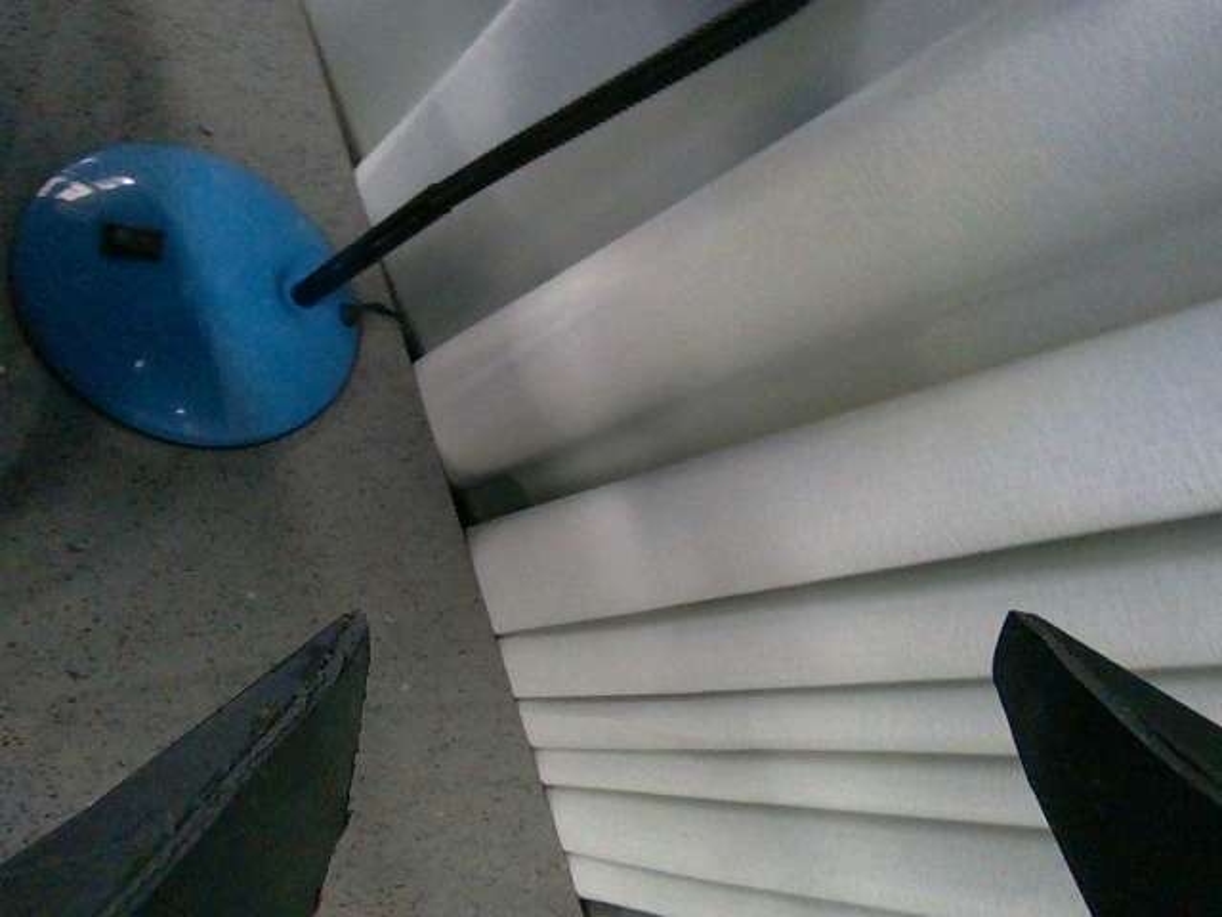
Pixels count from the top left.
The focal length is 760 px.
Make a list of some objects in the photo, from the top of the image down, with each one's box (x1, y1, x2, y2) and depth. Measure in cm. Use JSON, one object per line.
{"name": "white window blind", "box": [361, 0, 1222, 917], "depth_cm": 25.7}
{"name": "blue desk lamp", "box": [11, 0, 810, 447], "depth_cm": 31.5}

